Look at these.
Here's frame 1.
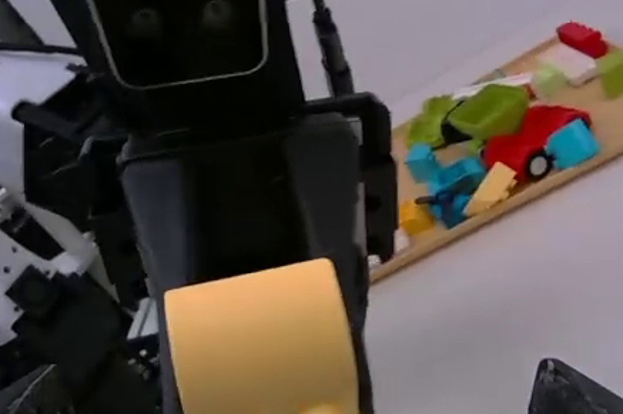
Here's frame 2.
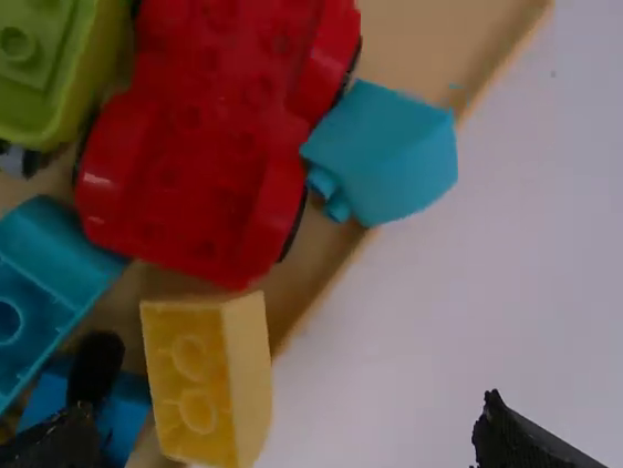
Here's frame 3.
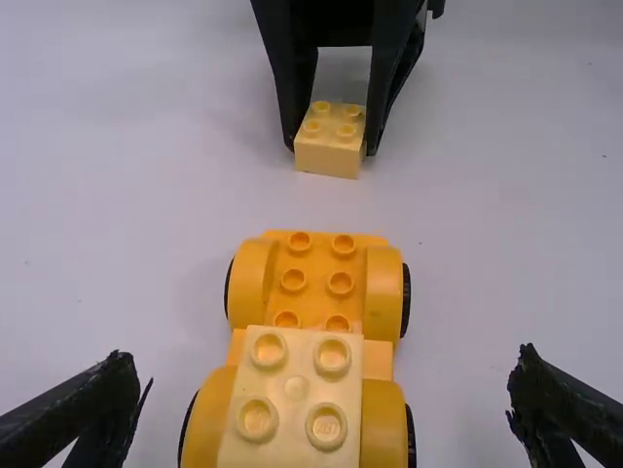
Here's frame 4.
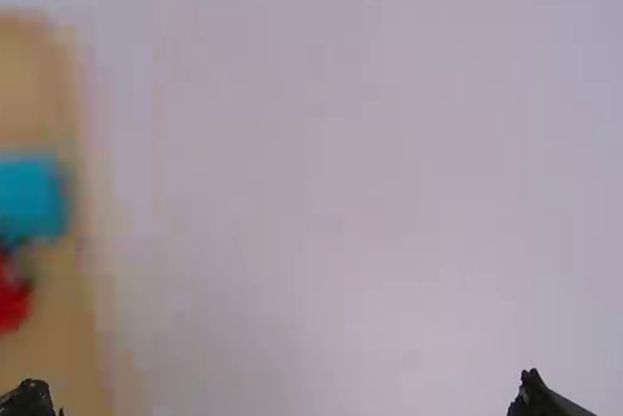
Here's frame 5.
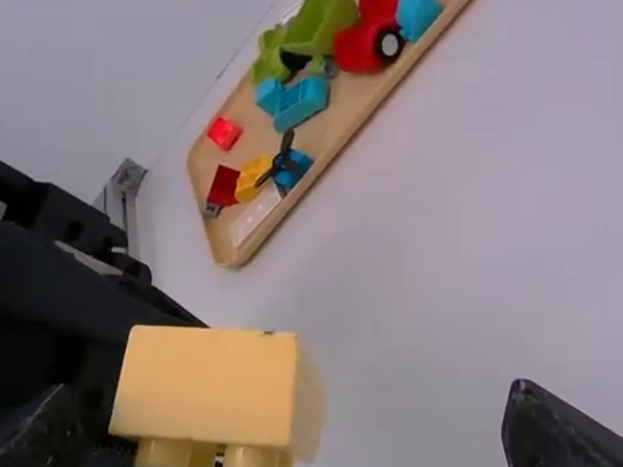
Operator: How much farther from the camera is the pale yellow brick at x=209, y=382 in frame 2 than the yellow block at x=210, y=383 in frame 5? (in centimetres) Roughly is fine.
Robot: 3 cm.
